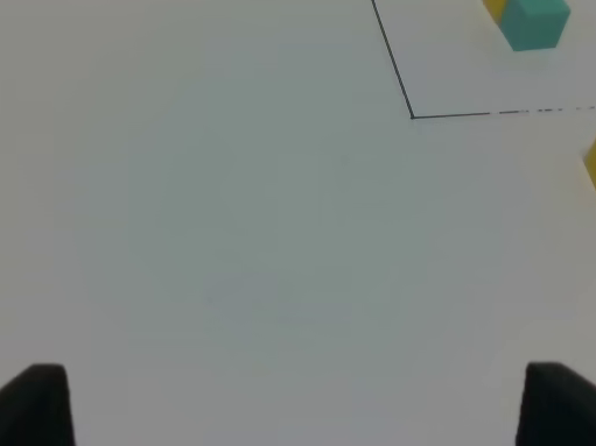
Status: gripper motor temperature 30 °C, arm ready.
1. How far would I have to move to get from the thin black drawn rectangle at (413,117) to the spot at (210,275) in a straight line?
Approximately 8.5in
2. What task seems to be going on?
The gripper seems to be moving small coloured blocks on a pale surface.
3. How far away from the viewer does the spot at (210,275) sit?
Approximately 18.1in
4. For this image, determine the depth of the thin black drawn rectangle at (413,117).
Approximately 22.2in
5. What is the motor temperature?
The gripper motor temperature is 30 °C.
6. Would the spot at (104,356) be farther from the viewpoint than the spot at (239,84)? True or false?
False
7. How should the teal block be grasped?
Gently, by two opposite sides.
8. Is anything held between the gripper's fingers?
No, the space between the fingers is empty.
